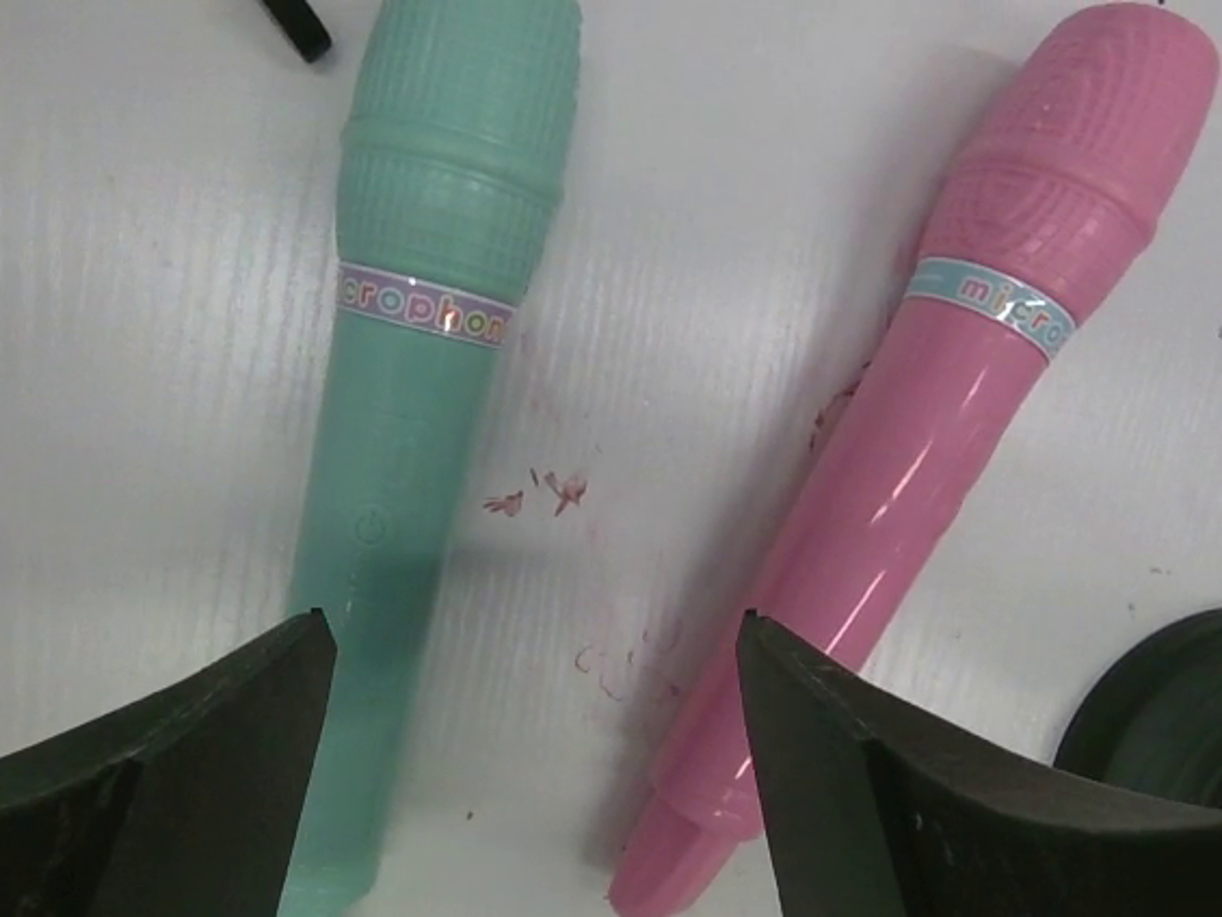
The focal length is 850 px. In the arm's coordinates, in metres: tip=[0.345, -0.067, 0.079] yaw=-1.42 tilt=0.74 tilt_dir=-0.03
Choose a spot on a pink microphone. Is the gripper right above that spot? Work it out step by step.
Pink microphone: at (1056, 193)
Where the gripper would land: (503, 567)
Error right in the image ≈ 0.112 m
Error up in the image ≈ 0.083 m
Image right, in the arm's axes = (cos(yaw), sin(yaw)) = (cos(-1.42), sin(-1.42)) = (0.150, -0.989)
Image up, in the arm's axes = (-sin(yaw), cos(yaw)) = (0.989, 0.150)
Move = error right × image right + error up × image up = 0.112 × (0.150, -0.989) + 0.083 × (0.989, 0.150) = (0.099, -0.098) m
Goal = tip + move = (0.345, -0.067) + (0.099, -0.098) = (0.444, -0.165) m
Distance to move = √(0.099² + (-0.098)²) = 0.139 m
Lined up (within 0.02 m)? 0.139 ≥ 0.02, so no
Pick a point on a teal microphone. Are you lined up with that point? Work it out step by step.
Teal microphone: at (457, 135)
Where the gripper would land: (503, 567)
Error right in the image ≈ -0.011 m
Error up in the image ≈ 0.090 m
Image right, in the arm's axes = (cos(yaw), sin(yaw)) = (cos(-1.42), sin(-1.42)) = (0.150, -0.989)
Image up, in the arm's axes = (-sin(yaw), cos(yaw)) = (0.989, 0.150)
Move = error right × image right + error up × image up = -0.011 × (0.150, -0.989) + 0.090 × (0.989, 0.150) = (0.087, 0.024) m
Goal = tip + move = (0.345, -0.067) + (0.087, 0.024) = (0.432, -0.043) m
Distance to move = √(0.087² + 0.024²) = 0.090 m
Lined up (within 0.02 m)? 0.090 ≥ 0.02, so no
